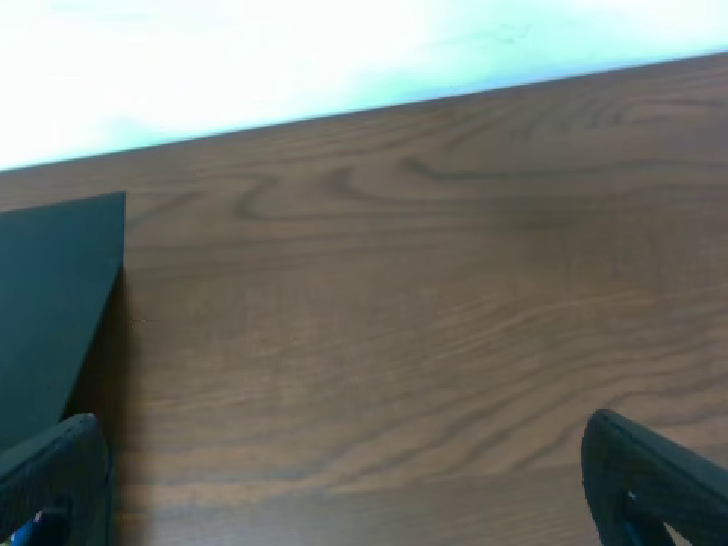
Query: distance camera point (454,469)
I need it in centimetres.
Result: 37.3 centimetres.
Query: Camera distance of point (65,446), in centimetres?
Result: 8.3 centimetres.
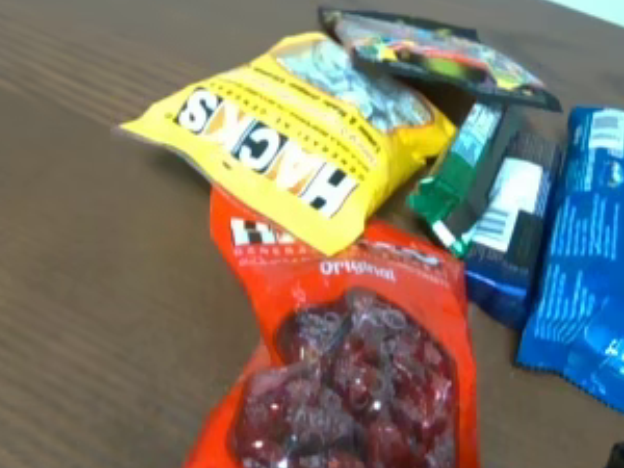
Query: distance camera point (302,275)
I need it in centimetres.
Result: 24.4 centimetres.
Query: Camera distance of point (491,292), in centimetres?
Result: 30.0 centimetres.
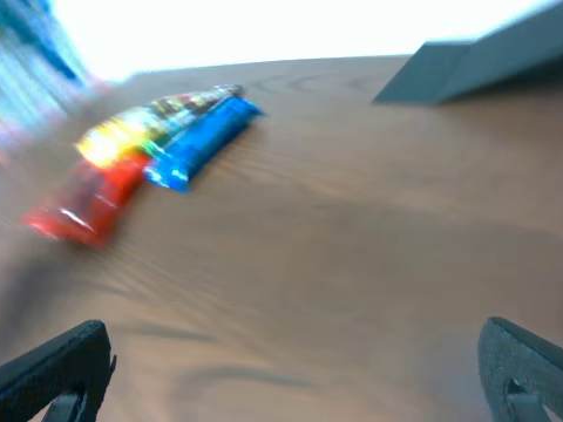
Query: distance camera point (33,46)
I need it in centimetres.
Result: 105.1 centimetres.
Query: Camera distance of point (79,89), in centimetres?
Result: 116.0 centimetres.
